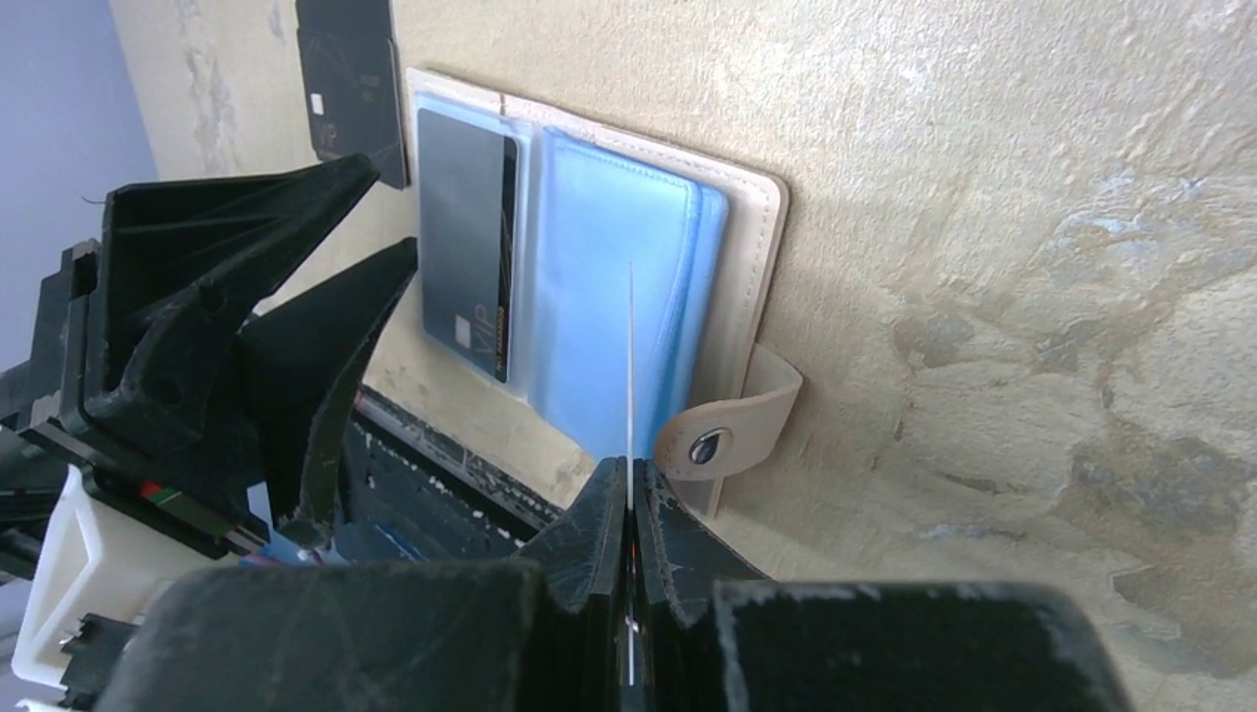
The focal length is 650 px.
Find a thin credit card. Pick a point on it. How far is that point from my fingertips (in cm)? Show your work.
Where the fingertips would meet: at (632, 479), depth ~ 14.8 cm
Thin credit card: at (469, 156), depth ~ 20.8 cm
Forward = object depth - fingertip depth = 20.8 - 14.8 = 6.0 cm
Right of the fingertips ~ -5.4 cm
Down from the fingertips ~ -9.4 cm
Total distance = sqrt(forward**2 + right**2 + down**2) = sqrt(6.0**2 + (-5.4)**2 + (-9.4)**2) = 12.4 cm
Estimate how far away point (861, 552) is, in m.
0.158
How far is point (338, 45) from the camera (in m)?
0.263
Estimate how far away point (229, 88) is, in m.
0.372
